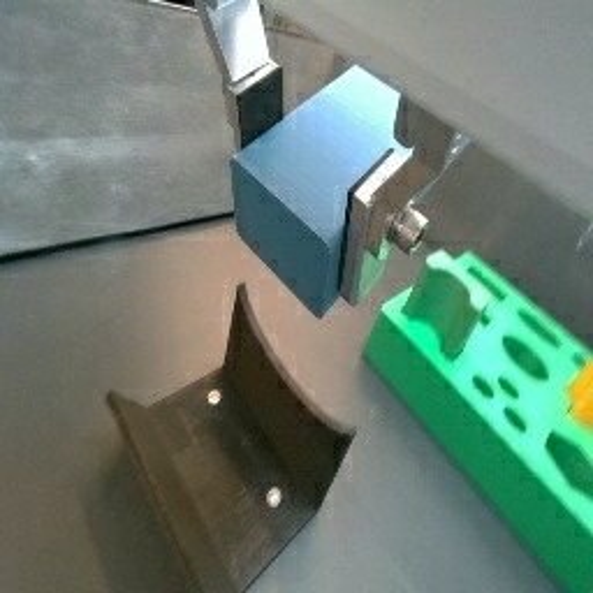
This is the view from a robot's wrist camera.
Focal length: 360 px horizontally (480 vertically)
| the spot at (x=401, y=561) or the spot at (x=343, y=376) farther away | spot at (x=343, y=376) |
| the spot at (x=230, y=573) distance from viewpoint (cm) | 21.9 |
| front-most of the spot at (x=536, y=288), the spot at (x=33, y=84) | spot at (x=33, y=84) |
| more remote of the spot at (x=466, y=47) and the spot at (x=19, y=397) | spot at (x=19, y=397) |
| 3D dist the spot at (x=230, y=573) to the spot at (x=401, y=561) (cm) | 12.7 |
